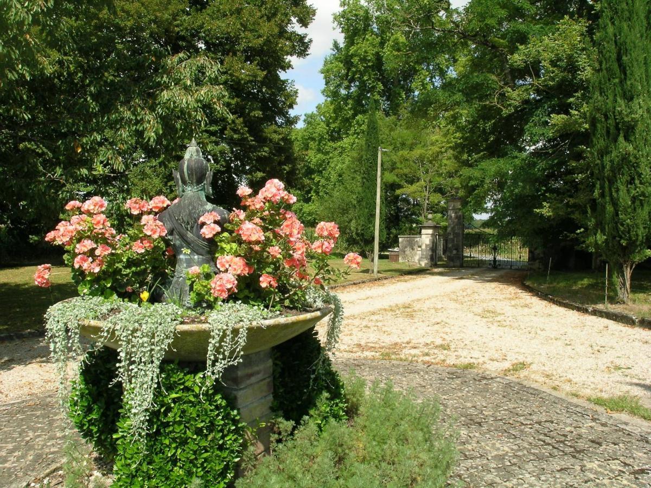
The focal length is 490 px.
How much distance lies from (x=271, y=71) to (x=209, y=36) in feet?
9.27

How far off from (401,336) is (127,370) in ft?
19.3

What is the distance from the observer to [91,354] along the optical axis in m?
3.24

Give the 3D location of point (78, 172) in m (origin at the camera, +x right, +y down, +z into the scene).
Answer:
(-3.54, -1.03, 7.01)

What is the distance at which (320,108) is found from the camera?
3800 cm

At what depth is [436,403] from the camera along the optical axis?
143 inches

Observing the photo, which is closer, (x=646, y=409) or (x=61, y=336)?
(x=61, y=336)

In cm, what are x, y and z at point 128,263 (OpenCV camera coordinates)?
(-129, 13, 322)

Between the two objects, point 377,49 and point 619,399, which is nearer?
point 619,399

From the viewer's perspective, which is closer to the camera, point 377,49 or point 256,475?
point 256,475

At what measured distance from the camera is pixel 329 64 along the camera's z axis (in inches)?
1428

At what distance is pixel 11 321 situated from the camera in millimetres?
8867

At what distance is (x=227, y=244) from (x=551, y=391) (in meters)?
3.97

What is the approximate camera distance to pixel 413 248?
2467 cm

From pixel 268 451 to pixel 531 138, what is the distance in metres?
14.7

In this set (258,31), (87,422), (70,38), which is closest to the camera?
(87,422)

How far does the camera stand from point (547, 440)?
385cm

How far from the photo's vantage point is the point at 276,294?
10.3ft

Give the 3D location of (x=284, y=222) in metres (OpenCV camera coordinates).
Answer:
(-0.26, -0.14, 3.12)

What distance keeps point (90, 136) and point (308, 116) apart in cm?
3523

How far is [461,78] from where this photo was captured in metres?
17.2

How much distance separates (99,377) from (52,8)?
5288 mm

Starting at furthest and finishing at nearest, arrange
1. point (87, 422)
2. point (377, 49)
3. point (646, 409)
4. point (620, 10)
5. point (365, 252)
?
point (377, 49), point (365, 252), point (620, 10), point (646, 409), point (87, 422)
